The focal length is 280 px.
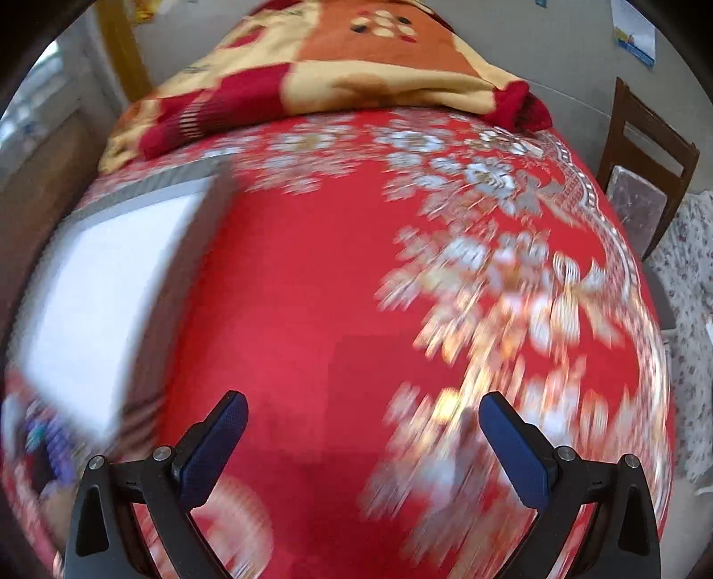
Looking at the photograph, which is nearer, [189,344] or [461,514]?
[461,514]

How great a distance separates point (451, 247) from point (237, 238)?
148 millimetres

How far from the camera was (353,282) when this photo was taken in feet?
0.517

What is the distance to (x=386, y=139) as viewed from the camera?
0.227 meters

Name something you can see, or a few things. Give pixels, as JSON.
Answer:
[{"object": "box", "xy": [103, 285]}, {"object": "wooden chair", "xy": [646, 156]}]

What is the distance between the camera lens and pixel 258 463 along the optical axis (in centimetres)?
11.6

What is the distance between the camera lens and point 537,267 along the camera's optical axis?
15.6 cm

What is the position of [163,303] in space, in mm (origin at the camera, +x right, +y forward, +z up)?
(-114, 131, 7)

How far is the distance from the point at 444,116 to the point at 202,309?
0.321 metres

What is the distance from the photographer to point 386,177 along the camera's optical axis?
0.199 meters

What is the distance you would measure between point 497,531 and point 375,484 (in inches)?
2.77

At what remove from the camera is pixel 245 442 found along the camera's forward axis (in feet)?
0.397

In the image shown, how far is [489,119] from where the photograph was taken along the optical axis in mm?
242

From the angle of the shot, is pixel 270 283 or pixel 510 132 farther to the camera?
pixel 510 132

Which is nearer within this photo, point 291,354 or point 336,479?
point 336,479

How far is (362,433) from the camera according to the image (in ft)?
0.398

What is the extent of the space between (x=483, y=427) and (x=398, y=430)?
0.040 meters

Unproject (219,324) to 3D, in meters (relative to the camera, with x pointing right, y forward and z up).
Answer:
(-0.084, 0.152, -0.005)
